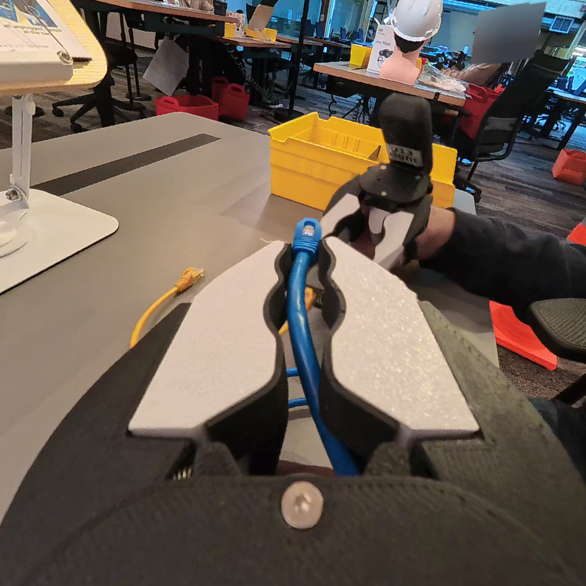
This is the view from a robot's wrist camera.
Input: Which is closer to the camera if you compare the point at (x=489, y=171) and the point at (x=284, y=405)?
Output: Should be the point at (x=284, y=405).
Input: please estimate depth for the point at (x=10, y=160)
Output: Looks like 1.7 ft.
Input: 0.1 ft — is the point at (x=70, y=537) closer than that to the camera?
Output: no
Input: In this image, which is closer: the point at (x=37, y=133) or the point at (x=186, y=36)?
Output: Pretty sure it's the point at (x=37, y=133).
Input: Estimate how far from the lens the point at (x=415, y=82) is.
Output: I'd estimate 5.1 ft.
